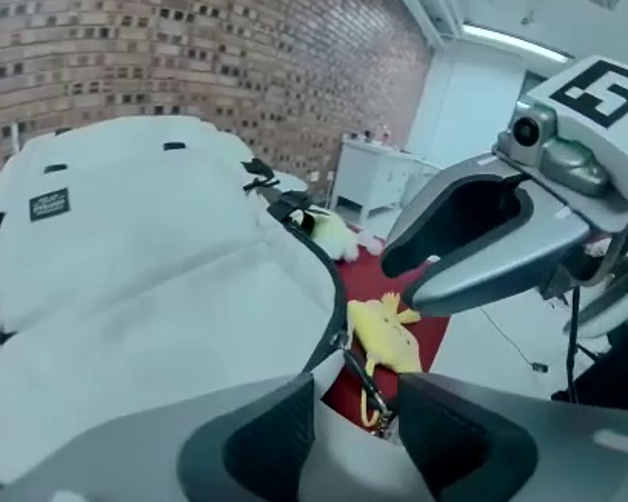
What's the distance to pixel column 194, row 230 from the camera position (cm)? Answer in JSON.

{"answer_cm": 19.6}

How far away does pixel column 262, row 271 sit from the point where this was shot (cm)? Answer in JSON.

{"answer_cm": 19.0}

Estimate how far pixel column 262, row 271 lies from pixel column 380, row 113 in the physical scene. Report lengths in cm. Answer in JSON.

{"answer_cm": 287.2}

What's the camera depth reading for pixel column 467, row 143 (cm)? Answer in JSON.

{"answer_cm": 277.2}

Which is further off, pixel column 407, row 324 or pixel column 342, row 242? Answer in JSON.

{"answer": "pixel column 342, row 242"}

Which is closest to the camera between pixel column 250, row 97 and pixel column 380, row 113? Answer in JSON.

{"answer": "pixel column 250, row 97"}

